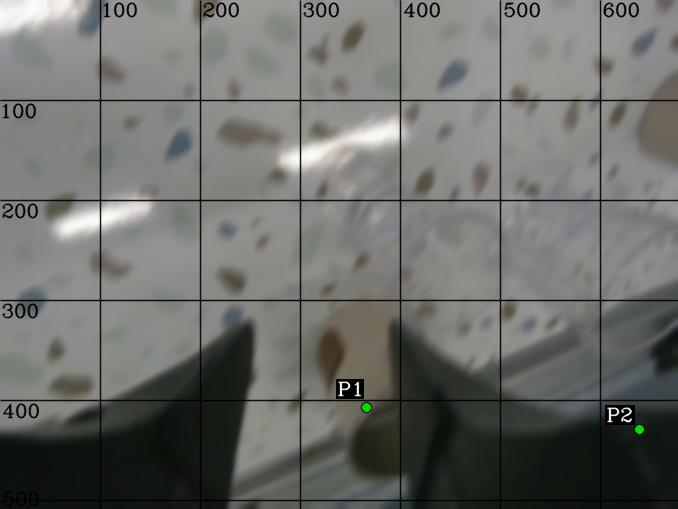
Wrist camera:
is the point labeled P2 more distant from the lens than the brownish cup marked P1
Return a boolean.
false
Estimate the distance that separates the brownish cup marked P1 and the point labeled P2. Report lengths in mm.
around 178 mm
